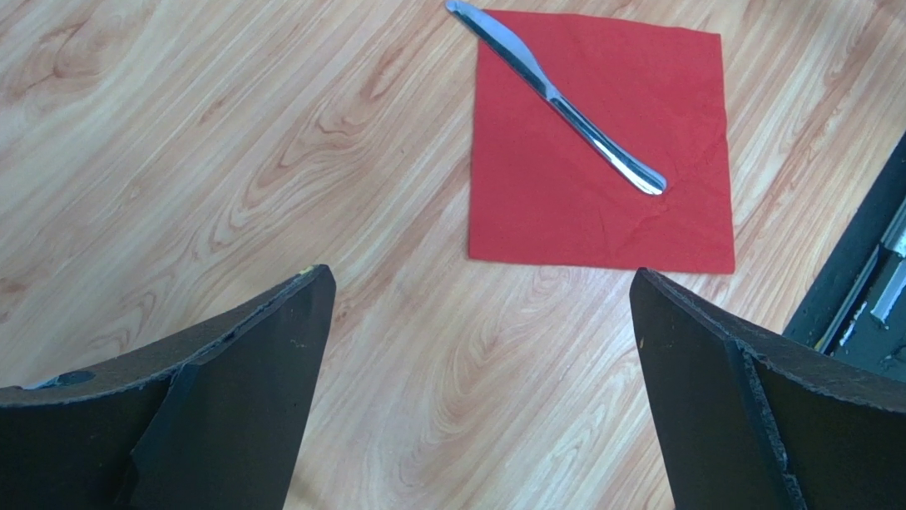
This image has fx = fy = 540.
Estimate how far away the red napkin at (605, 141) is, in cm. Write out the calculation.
Actual size ≈ 20.1 cm
Edges: (474, 135), (727, 148)
Apparent size = √((727 − 474)² + (148 − 135)²) = 253 px
Distance = focal length × actual size ÷ apparent size = 540 × 20.1 ÷ 253 = 42.9 cm
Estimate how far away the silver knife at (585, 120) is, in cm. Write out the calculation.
Actual size ≈ 22.1 cm
Edges: (458, 0), (661, 192)
Apparent size = √((661 − 458)² + (192 − 0)²) = 279 px
Distance = focal length × actual size ÷ apparent size = 540 × 22.1 ÷ 279 = 42.8 cm
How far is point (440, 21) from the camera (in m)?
0.430
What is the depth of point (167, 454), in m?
0.072
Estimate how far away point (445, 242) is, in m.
0.399
